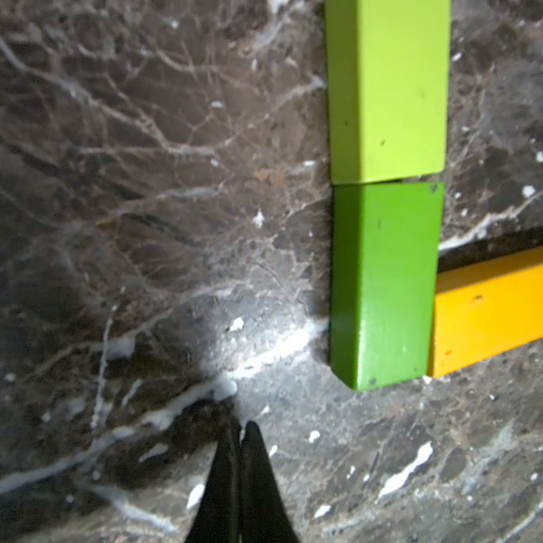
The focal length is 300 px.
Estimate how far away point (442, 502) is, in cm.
14.4
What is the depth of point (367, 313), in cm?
9.2
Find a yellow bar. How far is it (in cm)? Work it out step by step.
Pixel: (506, 300)
Edges: (497, 258), (529, 341)
Apparent size = √((529 - 497)² + (341 - 258)²) = 89 px
True size ≈ 3.2 cm
Depth = focal length · true size / apparent size = 300 · 3.2 / 89 = 10.8 cm
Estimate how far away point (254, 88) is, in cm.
8.5
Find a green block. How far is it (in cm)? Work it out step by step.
Pixel: (385, 216)
Edges: (383, 385), (389, 183)
Apparent size = √((389 - 383)² + (385 - 183)²) = 202 px
True size ≈ 6.0 cm
Depth = focal length · true size / apparent size = 300 · 6.0 / 202 = 8.9 cm
